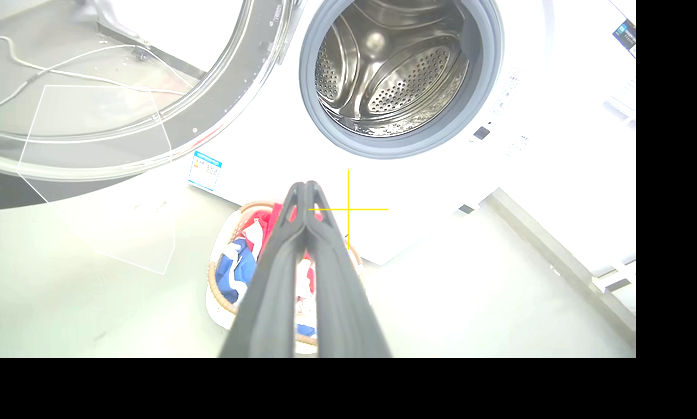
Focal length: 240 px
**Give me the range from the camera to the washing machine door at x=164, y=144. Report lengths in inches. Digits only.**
11.1

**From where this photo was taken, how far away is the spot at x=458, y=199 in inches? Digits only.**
21.3

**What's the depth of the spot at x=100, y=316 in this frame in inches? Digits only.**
15.7

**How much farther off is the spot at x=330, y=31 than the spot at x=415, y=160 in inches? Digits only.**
7.5

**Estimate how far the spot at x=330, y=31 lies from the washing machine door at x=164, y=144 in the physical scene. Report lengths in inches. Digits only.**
24.3

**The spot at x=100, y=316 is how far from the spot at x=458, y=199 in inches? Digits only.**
28.8

